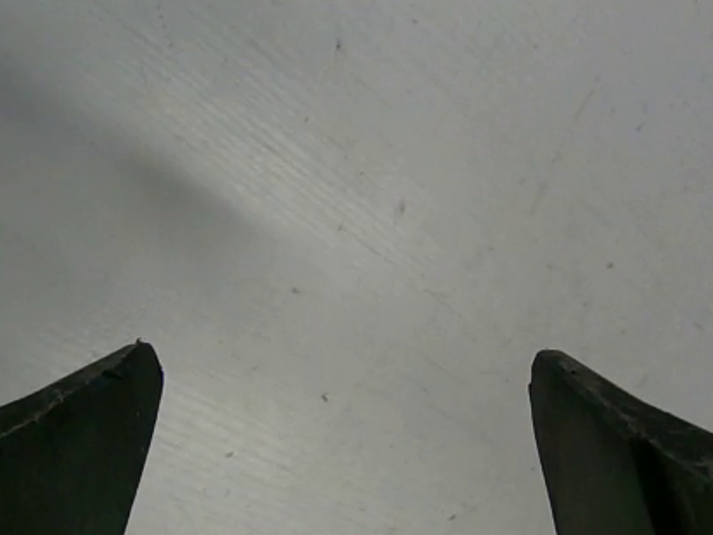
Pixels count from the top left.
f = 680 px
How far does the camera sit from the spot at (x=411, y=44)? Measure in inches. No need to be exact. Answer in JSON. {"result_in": 10}
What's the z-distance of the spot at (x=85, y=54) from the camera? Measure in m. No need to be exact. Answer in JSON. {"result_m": 0.21}
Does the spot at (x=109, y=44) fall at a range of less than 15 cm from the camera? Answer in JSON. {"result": false}
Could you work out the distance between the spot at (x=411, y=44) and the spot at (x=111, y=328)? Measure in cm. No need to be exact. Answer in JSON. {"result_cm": 15}
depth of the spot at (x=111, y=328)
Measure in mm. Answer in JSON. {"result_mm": 236}
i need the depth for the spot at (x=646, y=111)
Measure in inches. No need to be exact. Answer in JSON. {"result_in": 12}
